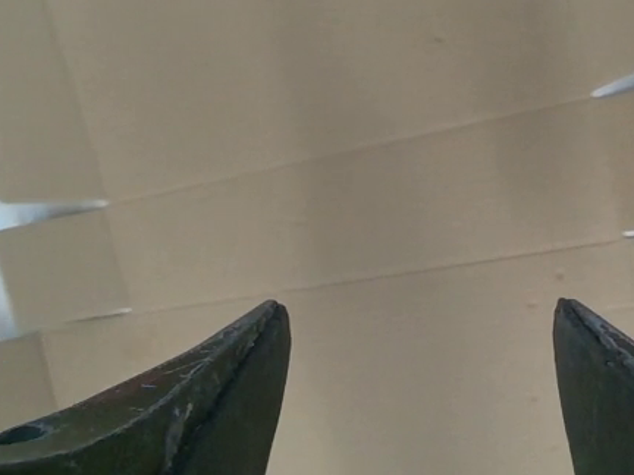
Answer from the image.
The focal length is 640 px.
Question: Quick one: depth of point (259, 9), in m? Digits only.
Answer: 0.297

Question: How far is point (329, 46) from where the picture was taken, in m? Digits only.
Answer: 0.285

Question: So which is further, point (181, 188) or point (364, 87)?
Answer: point (181, 188)

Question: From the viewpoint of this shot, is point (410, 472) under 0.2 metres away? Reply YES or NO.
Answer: NO

